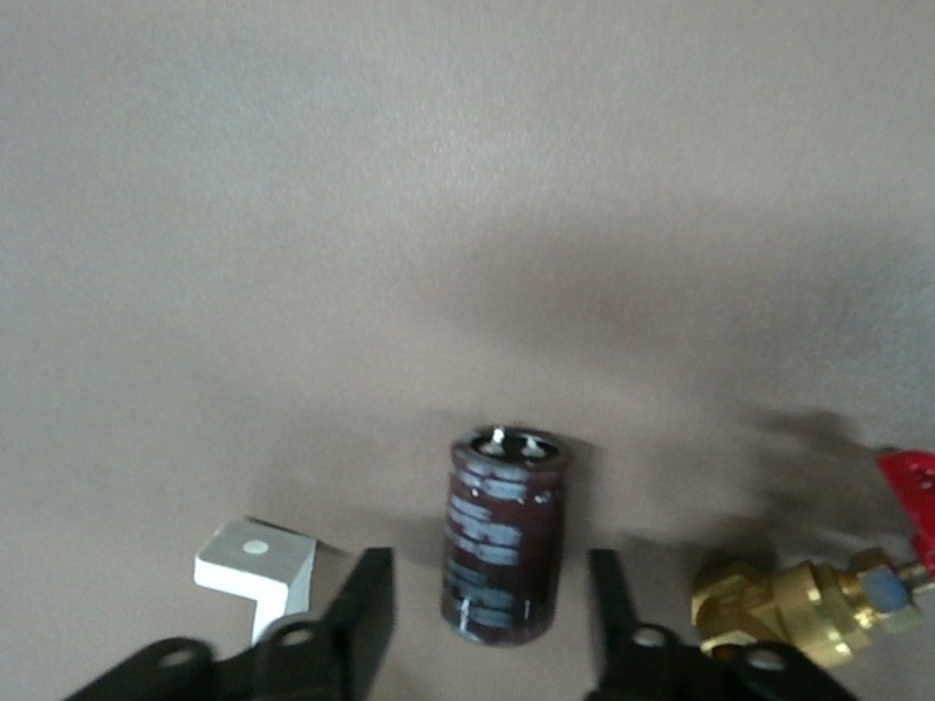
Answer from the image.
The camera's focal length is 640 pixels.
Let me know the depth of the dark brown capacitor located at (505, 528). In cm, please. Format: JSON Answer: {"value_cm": 14.5}
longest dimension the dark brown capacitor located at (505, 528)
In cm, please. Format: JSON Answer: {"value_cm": 5.3}
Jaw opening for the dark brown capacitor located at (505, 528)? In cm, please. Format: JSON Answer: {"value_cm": 2.8}
